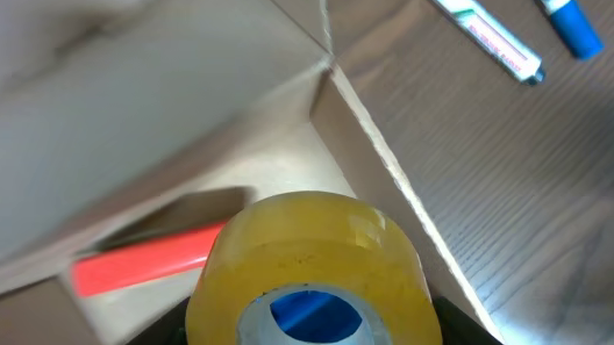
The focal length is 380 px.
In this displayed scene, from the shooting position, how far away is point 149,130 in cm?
15.1

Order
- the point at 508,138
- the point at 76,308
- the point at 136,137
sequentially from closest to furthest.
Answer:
the point at 136,137, the point at 76,308, the point at 508,138

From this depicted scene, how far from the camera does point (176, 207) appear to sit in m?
0.232

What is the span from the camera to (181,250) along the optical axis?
0.650 ft

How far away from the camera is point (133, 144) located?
15.0 centimetres

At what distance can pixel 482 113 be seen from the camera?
0.249 m

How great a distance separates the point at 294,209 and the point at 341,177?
16.5cm

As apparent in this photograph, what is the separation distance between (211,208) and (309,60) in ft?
0.417

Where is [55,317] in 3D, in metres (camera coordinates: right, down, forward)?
(-0.152, 0.088, 0.226)

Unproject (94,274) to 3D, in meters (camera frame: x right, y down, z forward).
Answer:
(-0.110, 0.053, 0.194)

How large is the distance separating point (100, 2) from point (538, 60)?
27.6cm

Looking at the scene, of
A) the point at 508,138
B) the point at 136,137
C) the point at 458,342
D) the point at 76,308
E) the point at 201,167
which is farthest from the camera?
the point at 508,138

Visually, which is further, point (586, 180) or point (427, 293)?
point (586, 180)

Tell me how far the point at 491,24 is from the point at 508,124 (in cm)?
6.5

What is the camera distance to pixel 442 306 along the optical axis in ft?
0.277

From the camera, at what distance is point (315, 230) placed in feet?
0.228

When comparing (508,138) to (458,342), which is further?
(508,138)

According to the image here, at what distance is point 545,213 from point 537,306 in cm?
6.3

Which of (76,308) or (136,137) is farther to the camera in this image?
(76,308)

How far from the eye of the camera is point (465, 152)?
0.810ft

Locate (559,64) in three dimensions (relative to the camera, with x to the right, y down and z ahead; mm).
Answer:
(171, -73, 253)

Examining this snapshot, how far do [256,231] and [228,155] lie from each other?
0.459ft

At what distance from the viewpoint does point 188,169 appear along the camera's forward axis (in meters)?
0.179
